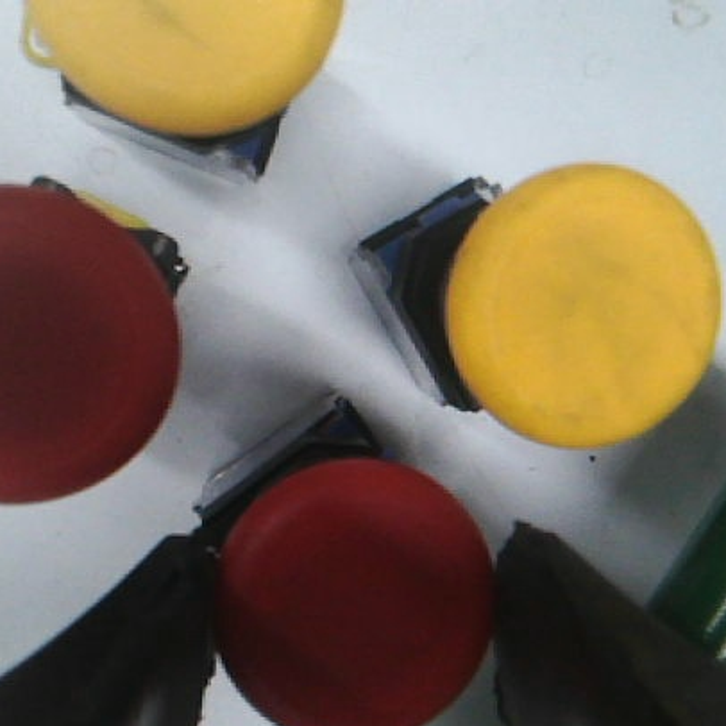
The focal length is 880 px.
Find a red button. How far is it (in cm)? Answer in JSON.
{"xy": [354, 596], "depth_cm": 11.3}
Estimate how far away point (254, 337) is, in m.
0.186
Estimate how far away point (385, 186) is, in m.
0.188
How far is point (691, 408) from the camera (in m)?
0.206
